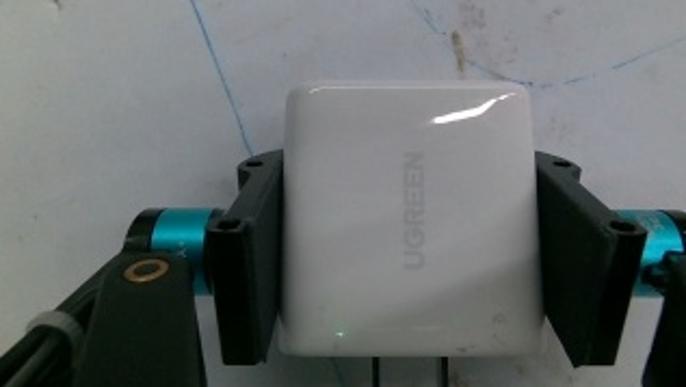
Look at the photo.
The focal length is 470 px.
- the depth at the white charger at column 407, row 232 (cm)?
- Around 7.3 cm
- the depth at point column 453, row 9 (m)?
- Around 0.118 m
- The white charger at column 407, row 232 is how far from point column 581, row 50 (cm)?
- Around 7.7 cm
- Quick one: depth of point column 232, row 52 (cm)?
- Around 12.0 cm
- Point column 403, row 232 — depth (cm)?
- Around 7.3 cm
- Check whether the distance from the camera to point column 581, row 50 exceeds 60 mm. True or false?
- True
